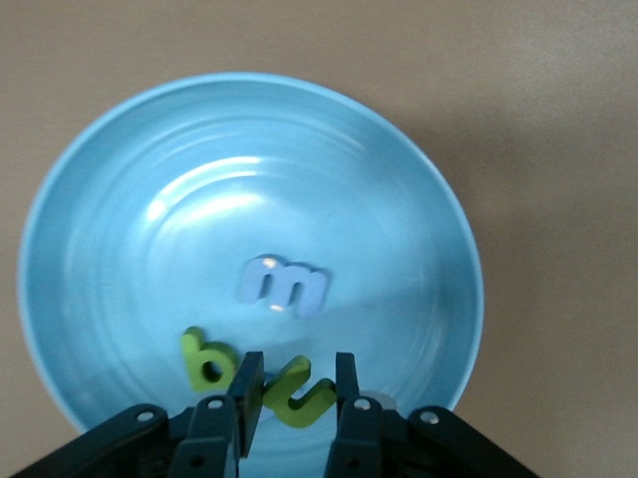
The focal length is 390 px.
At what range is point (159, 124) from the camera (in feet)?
0.526

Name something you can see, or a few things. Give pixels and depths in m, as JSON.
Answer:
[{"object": "green curved letter", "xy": [297, 410], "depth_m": 0.153}]

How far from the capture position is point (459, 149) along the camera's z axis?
174mm

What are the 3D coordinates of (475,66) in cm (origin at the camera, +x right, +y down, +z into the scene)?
(6.6, -7.7, 16.6)

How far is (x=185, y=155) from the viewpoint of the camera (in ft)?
0.560

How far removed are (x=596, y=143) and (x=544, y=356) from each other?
0.342ft

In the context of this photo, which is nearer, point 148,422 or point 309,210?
point 148,422

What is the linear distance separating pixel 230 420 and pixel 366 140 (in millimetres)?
113

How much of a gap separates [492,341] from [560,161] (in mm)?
91

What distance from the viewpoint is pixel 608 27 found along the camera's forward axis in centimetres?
16.1

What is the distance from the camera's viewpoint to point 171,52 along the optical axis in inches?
6.66

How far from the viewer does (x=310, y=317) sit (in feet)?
0.610

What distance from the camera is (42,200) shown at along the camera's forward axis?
0.157m

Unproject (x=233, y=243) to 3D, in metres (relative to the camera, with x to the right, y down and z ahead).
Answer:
(-0.042, 0.000, 0.182)

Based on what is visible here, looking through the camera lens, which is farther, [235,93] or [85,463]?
[235,93]

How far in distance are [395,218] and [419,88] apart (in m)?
0.058

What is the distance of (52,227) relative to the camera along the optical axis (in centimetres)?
16.6

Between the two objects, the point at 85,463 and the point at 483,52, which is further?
the point at 483,52
